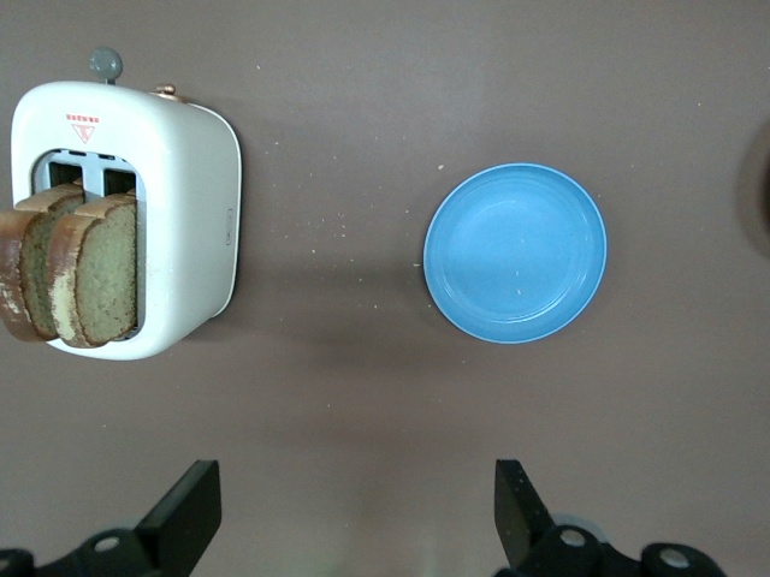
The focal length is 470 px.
<question>Do you know how wide the blue plate is?</question>
<answer>19.9 cm</answer>
<question>The bread slice seen at (92, 255) or the blue plate, farther from camera?</question>
<answer>The blue plate lies farther out.</answer>
